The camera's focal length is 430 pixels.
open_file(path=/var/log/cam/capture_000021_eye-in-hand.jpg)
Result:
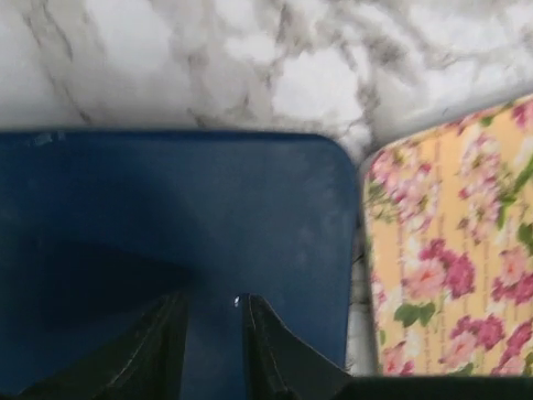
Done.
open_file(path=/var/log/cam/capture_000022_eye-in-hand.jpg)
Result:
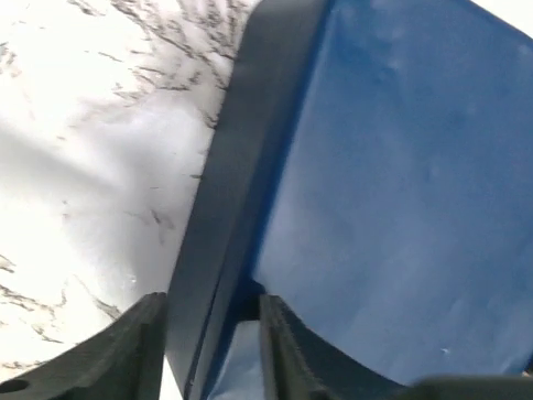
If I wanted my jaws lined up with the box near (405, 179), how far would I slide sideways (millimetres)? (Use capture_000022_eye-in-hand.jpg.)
Close to 72 millimeters right.
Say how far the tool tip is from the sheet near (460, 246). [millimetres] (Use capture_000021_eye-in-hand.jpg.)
My estimate: 230 millimeters.
